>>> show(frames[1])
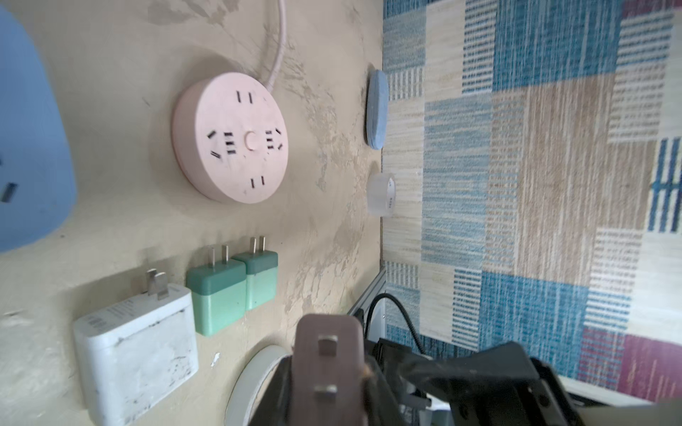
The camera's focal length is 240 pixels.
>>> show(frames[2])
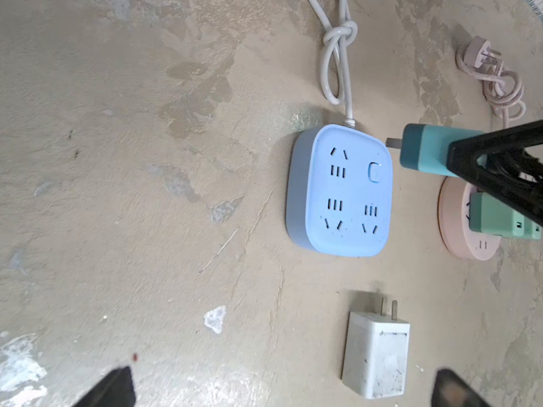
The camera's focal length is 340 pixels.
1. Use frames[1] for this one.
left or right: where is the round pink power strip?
left
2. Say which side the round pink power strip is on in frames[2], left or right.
right
